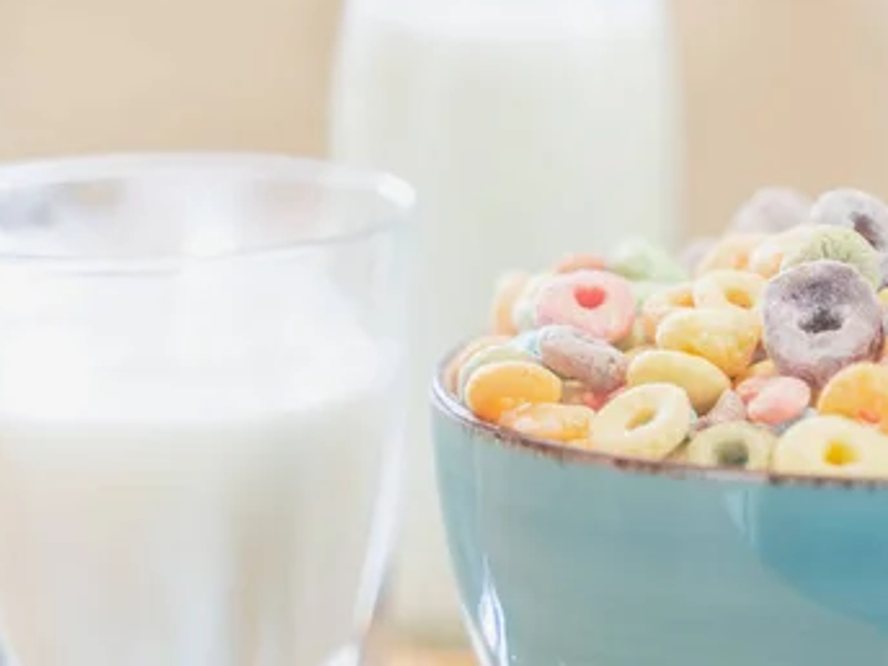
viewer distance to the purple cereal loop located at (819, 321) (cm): 45.4
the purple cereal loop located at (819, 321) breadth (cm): 1.5
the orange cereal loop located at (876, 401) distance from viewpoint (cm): 43.9
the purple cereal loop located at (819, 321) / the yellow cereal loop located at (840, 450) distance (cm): 2.6
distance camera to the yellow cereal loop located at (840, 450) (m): 0.434
